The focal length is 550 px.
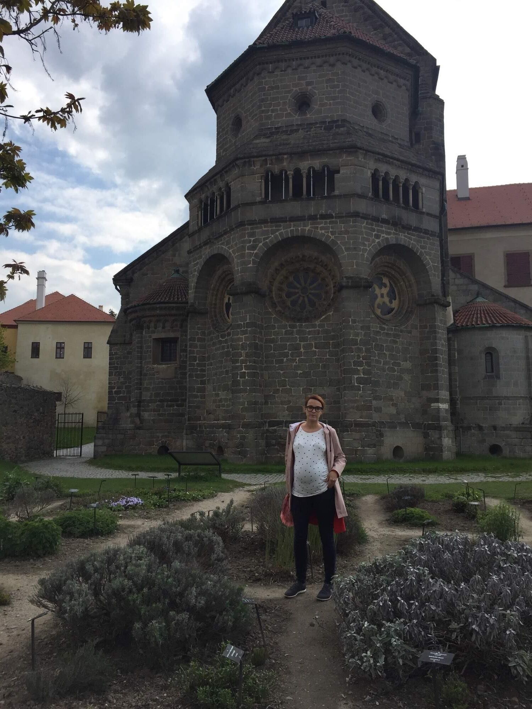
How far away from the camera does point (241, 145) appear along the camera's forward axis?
2142cm

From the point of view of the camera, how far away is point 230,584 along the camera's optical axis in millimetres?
5117

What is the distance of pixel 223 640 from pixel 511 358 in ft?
66.1

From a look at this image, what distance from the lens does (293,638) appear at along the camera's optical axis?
4.93m

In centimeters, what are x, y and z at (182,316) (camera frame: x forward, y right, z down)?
(2323, -349, -160)

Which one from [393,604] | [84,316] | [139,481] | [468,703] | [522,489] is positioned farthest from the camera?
[84,316]

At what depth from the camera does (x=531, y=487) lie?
13.6 metres

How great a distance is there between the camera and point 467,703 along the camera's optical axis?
12.3 ft

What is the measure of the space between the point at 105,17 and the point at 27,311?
171ft

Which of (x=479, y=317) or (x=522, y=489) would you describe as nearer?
(x=522, y=489)

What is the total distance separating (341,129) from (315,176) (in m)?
2.11

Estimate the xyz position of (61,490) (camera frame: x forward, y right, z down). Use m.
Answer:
(12.08, -4.45, 2.97)

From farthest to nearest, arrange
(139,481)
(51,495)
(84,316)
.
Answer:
(84,316) → (139,481) → (51,495)

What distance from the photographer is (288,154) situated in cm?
1962

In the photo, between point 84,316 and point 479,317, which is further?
point 84,316

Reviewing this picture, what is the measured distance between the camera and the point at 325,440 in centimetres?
588

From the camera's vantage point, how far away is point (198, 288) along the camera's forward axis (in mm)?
22234

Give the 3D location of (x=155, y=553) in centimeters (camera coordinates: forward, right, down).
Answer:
(588, -117, 211)

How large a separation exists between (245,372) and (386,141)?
34.1 ft

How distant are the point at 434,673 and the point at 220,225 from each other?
749 inches

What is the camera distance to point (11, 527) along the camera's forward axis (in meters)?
7.35

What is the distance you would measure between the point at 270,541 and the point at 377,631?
333cm
